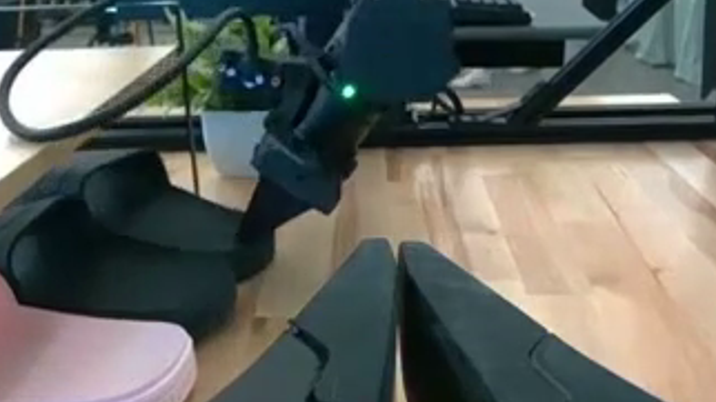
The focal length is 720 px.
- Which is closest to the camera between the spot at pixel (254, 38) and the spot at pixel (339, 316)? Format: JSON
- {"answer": "spot at pixel (339, 316)"}
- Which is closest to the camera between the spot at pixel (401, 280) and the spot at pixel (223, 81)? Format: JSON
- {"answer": "spot at pixel (401, 280)"}
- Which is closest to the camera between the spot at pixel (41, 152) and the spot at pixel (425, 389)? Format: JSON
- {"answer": "spot at pixel (425, 389)"}
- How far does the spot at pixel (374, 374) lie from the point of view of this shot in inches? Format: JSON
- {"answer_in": 2.6}
